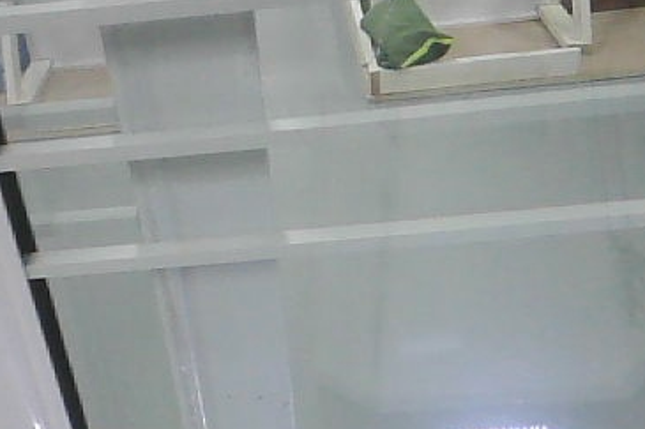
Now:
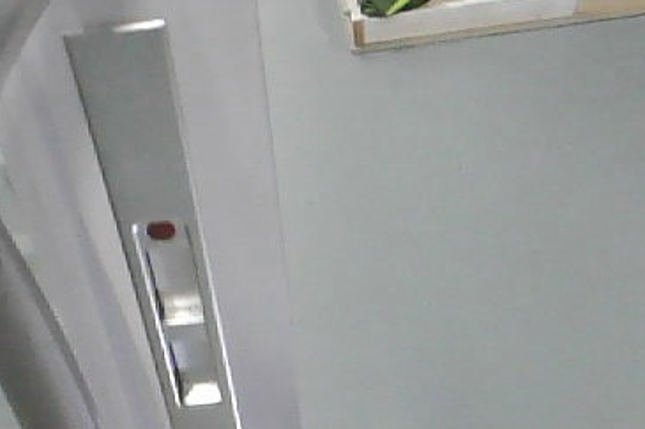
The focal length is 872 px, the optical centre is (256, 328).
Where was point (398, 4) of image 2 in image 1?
[412, 58]
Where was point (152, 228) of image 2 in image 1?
moved
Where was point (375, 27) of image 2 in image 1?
[390, 78]
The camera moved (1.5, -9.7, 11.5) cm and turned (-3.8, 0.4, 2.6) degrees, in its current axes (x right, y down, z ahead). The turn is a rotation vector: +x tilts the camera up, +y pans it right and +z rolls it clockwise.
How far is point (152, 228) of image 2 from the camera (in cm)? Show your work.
In image 1: it moved, so can't triangulate
Estimated depth ~ 28.6 cm
